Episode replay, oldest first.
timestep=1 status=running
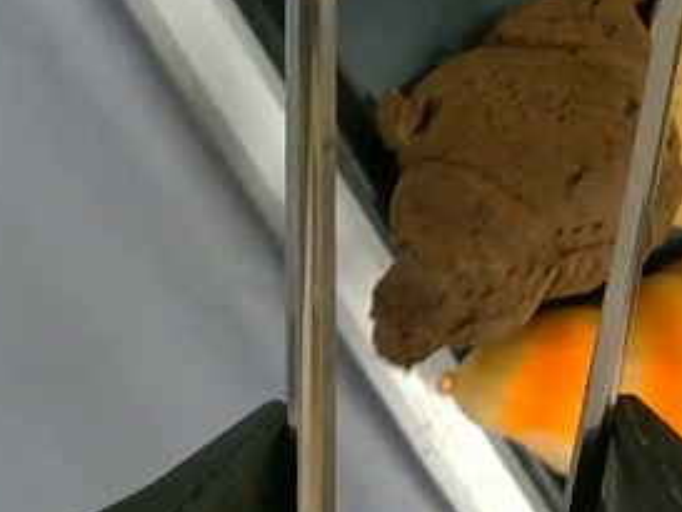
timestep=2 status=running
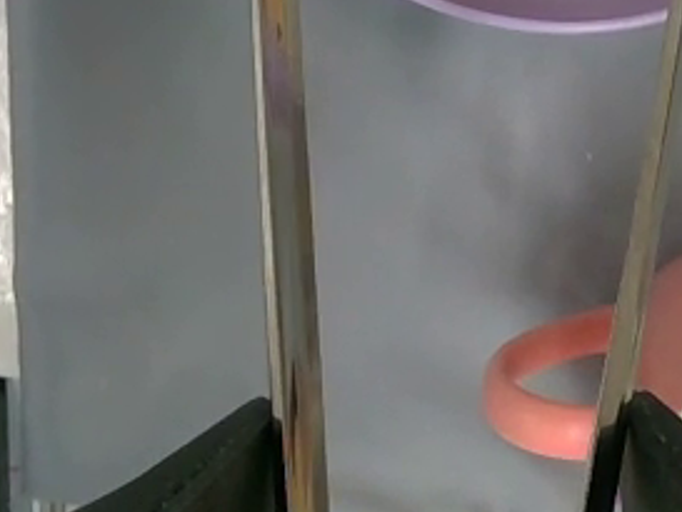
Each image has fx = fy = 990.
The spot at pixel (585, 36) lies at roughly 0.274 m from the camera.
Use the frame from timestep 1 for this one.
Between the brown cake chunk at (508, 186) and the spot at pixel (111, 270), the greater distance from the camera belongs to the spot at pixel (111, 270).
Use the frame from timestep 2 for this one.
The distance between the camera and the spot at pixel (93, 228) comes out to 0.307 m.
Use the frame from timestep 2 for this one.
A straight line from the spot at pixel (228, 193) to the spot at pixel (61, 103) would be 0.053 m long.
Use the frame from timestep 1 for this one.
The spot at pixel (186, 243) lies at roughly 0.266 m from the camera.
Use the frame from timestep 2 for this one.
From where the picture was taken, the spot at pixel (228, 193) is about 0.299 m away.
